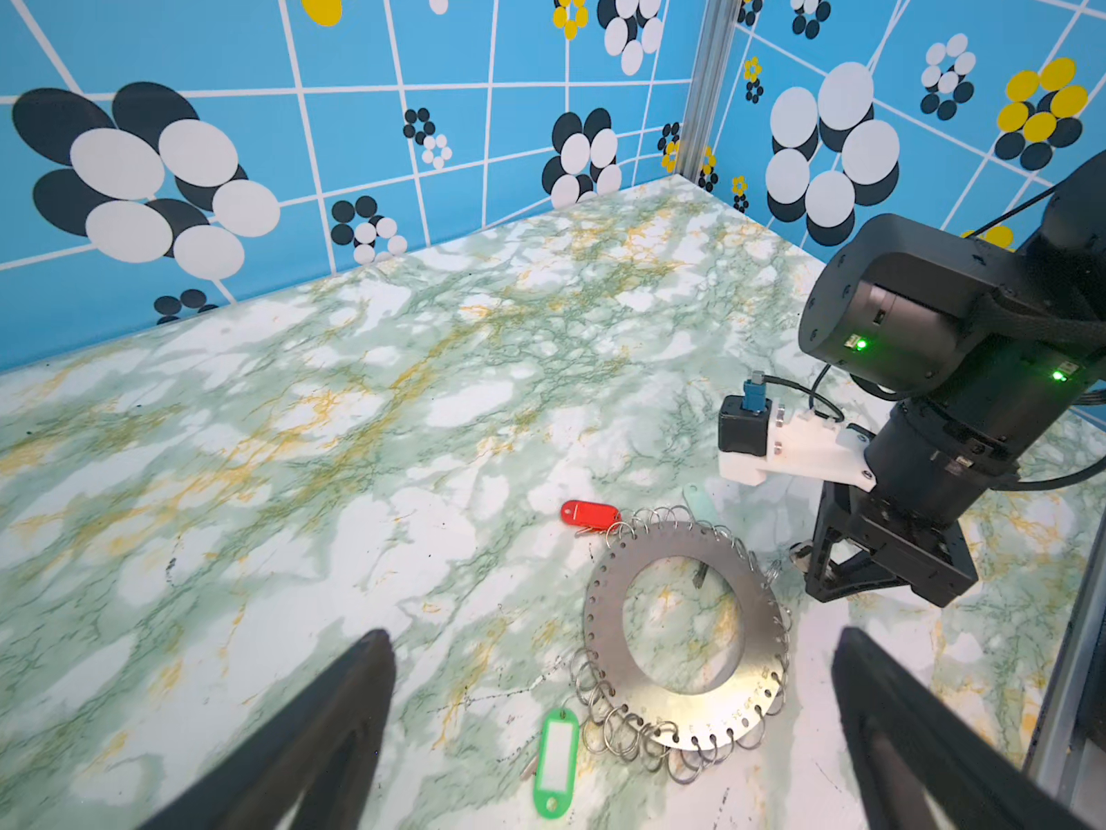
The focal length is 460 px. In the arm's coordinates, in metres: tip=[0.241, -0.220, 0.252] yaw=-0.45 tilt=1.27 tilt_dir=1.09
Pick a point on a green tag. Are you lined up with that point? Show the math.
Green tag: at (556, 768)
Where the gripper would land if it went straight down: (554, 806)
Offset right in the picture ≈ 0.000 m
Offset up in the picture ≈ 0.016 m
Picture right, in the arm's axes = (cos(yaw), sin(yaw)) = (cos(-0.45), sin(-0.45)) = (0.900, -0.435)
Picture up, in the arm's axes = (-sin(yaw), cos(yaw)) = (0.435, 0.900)
Move = offset right × picture right + offset up × picture up = 0.000 × (0.900, -0.435) + 0.016 × (0.435, 0.900) = (0.007, 0.014) m
Goal = tip + move = (0.241, -0.220) + (0.007, 0.014) = (0.248, -0.206) m
Distance to move = √(0.007² + 0.014²) = 0.016 m
Lined up (within 0.02 m)? 0.016 < 0.02, so yes
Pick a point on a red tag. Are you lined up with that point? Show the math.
Red tag: at (584, 514)
Where the gripper would land if it went straight down: (554, 806)
Offset right in the picture ≈ 0.011 m
Offset up in the picture ≈ 0.166 m
Picture right, in the arm's axes = (cos(yaw), sin(yaw)) = (cos(-0.45), sin(-0.45)) = (0.900, -0.435)
Picture up, in the arm's axes = (-sin(yaw), cos(yaw)) = (0.435, 0.900)
Move = offset right × picture right + offset up × picture up = 0.011 × (0.900, -0.435) + 0.166 × (0.435, 0.900) = (0.082, 0.145) m
Goal = tip + move = (0.241, -0.220) + (0.082, 0.145) = (0.323, -0.075) m
Distance to move = √(0.082² + 0.145²) = 0.167 m
Lined up (within 0.02 m)? 0.167 ≥ 0.02, so no
